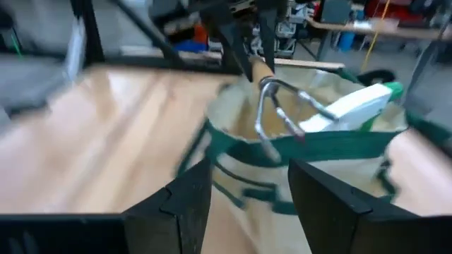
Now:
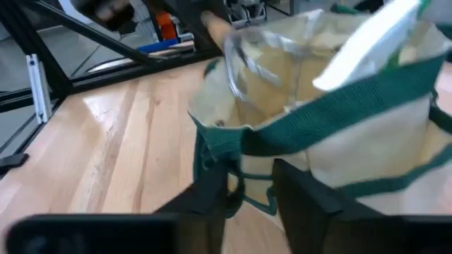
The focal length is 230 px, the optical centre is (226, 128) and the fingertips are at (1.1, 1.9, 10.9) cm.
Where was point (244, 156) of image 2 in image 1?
[232, 158]
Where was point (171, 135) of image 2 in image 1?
[176, 129]
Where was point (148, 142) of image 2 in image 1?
[154, 129]
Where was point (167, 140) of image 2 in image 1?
[171, 132]
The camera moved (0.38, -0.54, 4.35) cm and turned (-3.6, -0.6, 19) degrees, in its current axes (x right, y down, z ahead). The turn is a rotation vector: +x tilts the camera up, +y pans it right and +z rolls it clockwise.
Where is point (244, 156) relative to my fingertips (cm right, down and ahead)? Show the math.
Same point in image 1: (232, 158)
Lens distortion: small
Without the rotation = (232, 158) rotated by (3.6, 0.6, -19) degrees = (241, 140)
Parallax in y = 140 − 156 = -16 px
Pixels from centre = 140 − 128 = 12 px
Depth = (focal length × move down − pixels from centre × move ahead) / parallax = (230 × (-0.54) − 12 × 4.35) / (-16) = (-124.2 − 52.2) / (-16) = -176.4 / (-16) = 11.0 cm
Right of the camera = (x − centre x) × depth / focal length = (244 − 226) × 11.0 / 230 = 0.9 cm
Down from the camera = (y − centre y) × depth / focal length = (156 − 128) × 11.0 / 230 = 1.3 cm
From the fingertips = (right, down, depth) − fingertips = (0.9, 1.3, 11.0) − (1.1, 1.9, 10.9) = (-0.2, -0.6, 0.1) cm
Would closing now pinch that exact spot? yes
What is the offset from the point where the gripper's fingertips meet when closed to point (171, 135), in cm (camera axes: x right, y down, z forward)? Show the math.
Same point in image 1: (176, 129)
Lens distortion: small
Without the rotation = (176, 129) rotated by (3.6, 0.6, -19) degrees = (179, 131)
Parallax in x = 179 − 171 = 8 px, too small to triangulate
Depth by eye ≈ 34.8 cm
Right of the camera ≈ -8.4 cm
Down from the camera ≈ 0.9 cm
From the fingertips = (right, down, depth) − fingertips = (-8.4, 0.9, 34.8) − (1.1, 1.9, 10.9) = (-9.5, -1.0, 23.9) cm
Would closing now pinch that exact spot? no
